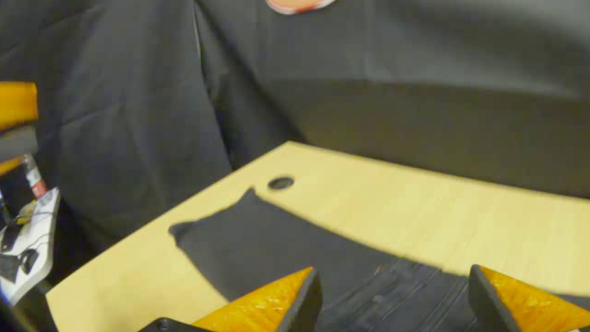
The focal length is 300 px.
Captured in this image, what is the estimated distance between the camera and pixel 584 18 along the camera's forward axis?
168mm

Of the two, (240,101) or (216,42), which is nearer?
(216,42)

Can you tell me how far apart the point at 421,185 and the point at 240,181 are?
0.395 m

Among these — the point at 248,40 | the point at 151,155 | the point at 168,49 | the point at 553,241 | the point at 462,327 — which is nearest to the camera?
the point at 462,327

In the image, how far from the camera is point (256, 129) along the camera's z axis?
0.761 metres

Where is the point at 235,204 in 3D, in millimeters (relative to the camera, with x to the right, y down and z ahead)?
(-119, 84, 564)

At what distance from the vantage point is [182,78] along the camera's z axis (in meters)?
0.740

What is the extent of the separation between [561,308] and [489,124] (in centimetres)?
36.4

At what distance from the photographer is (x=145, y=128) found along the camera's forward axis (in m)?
0.899

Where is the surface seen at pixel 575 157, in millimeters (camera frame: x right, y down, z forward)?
(382, -10, 266)

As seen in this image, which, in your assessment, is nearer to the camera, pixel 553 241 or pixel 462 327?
pixel 462 327

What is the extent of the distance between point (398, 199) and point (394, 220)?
5.7cm

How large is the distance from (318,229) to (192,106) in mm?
549

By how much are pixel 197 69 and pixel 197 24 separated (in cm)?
13.2

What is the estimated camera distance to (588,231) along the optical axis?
23.1 centimetres

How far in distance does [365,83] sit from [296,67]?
0.168 metres

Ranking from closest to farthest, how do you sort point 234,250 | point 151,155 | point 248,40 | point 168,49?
1. point 234,250
2. point 248,40
3. point 168,49
4. point 151,155

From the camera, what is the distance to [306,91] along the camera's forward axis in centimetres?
59.0

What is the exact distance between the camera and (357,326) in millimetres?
256

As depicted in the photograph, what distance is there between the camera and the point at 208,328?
0.093 meters

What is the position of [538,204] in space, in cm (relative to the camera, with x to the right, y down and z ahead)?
(35.2, 7.3, 31.9)

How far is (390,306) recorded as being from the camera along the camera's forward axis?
0.877ft

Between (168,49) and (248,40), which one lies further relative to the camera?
(168,49)
